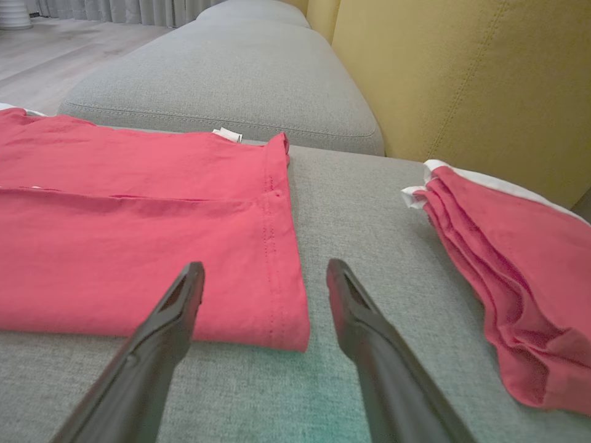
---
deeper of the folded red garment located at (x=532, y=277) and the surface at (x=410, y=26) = surface at (x=410, y=26)
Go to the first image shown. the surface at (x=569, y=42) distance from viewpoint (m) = 0.38
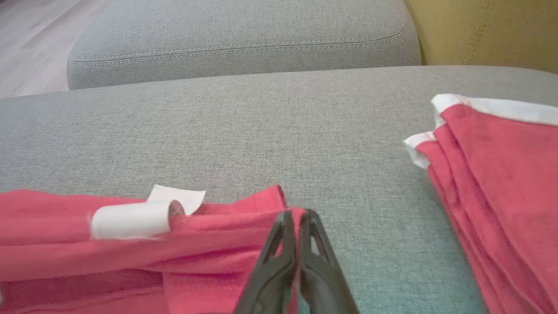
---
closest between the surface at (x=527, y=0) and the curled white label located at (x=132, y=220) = curled white label located at (x=132, y=220)
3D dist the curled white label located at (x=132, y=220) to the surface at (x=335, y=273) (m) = 0.08
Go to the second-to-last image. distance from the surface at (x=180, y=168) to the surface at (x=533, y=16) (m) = 0.42
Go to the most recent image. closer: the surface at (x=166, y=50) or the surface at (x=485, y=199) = surface at (x=485, y=199)
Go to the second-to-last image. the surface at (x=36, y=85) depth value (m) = 1.37
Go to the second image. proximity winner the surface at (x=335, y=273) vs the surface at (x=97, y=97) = surface at (x=335, y=273)
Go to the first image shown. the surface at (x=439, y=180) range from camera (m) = 0.22
